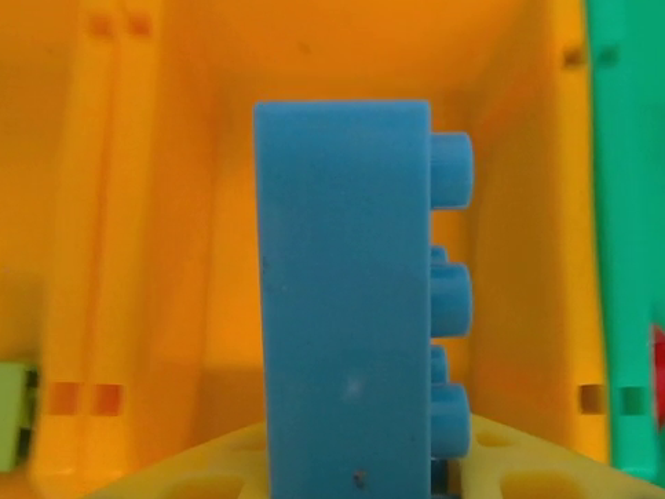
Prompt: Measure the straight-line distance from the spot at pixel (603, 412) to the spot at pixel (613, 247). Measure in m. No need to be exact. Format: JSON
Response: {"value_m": 0.04}

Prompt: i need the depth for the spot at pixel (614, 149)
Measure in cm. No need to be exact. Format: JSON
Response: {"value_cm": 14}

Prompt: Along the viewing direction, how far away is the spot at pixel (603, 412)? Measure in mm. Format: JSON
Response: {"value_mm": 127}

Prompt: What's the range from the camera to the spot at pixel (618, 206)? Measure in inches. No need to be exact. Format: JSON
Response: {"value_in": 5}

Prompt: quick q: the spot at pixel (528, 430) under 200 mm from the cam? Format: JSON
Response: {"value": true}

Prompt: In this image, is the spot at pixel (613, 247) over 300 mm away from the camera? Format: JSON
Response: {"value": false}

